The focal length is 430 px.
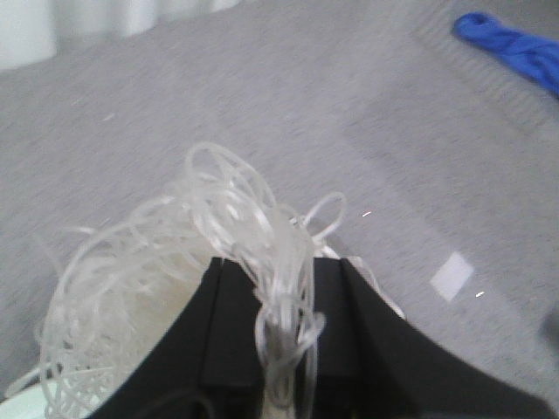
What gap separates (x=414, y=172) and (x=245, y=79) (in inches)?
9.71

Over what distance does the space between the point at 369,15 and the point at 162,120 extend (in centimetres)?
43.0

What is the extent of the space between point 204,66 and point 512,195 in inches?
17.45

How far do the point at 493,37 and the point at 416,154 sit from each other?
13.98 inches

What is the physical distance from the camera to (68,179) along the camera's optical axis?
400 mm

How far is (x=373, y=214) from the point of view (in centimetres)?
49.2

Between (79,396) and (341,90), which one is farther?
(341,90)

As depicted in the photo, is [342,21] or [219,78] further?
[342,21]

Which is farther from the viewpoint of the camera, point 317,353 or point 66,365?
point 66,365

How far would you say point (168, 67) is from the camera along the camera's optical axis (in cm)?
51.7

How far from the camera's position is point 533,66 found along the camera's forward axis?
75.9 centimetres

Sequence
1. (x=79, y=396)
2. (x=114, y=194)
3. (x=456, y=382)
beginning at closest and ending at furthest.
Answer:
(x=456, y=382)
(x=79, y=396)
(x=114, y=194)

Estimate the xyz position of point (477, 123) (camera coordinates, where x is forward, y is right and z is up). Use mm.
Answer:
(651, 298, 101)

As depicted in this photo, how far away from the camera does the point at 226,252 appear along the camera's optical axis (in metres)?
0.117

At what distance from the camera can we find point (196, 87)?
514 millimetres

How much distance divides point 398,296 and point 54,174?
14.02 inches

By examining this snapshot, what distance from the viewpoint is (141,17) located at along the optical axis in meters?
0.525

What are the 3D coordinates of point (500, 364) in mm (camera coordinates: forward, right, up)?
(438, 224, -177)

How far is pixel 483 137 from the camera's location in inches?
25.08

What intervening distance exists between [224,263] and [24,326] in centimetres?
29.3

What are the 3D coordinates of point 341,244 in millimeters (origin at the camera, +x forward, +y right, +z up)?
(456, 66, -58)

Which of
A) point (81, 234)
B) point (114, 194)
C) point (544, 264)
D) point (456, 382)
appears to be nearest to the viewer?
point (456, 382)

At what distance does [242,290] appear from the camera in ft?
0.323
